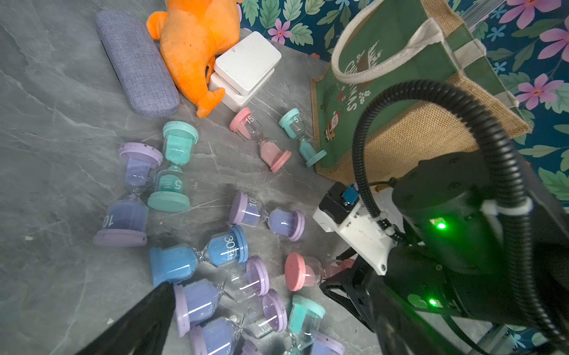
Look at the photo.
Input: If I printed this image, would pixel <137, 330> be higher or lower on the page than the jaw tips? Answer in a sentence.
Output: In the image, pixel <137, 330> appears lower than the jaw tips.
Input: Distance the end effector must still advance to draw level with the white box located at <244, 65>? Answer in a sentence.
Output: The remaining forward travel before the fingers are even with the white box located at <244, 65> is 30.5 centimetres.
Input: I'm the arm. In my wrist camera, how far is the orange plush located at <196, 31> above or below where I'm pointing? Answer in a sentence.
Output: In the wrist camera image, the vertical offset of the orange plush located at <196, 31> from the gripper's pointing line is 13.6 centimetres up.
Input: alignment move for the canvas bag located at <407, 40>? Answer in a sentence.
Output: For the TCP to aim directly at the canvas bag located at <407, 40>, the required in-plane correction is 17.2 centimetres right and 12.2 centimetres up.
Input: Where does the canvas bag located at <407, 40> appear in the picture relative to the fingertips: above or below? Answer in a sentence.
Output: In the picture, the canvas bag located at <407, 40> is above the fingertips.
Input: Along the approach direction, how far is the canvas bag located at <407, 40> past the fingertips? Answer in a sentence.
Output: Only counting the approach direction, the canvas bag located at <407, 40> is forward of the fingertip plane by 24.2 centimetres.
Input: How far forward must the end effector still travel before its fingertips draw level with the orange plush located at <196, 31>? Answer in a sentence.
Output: The fingertips would draw level with the orange plush located at <196, 31> after a forward move of 28.2 centimetres.
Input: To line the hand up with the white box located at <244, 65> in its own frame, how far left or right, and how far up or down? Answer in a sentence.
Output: The sideways and vertical offset from the gripper's axis to the white box located at <244, 65> is 5.0 centimetres left and 9.5 centimetres up.
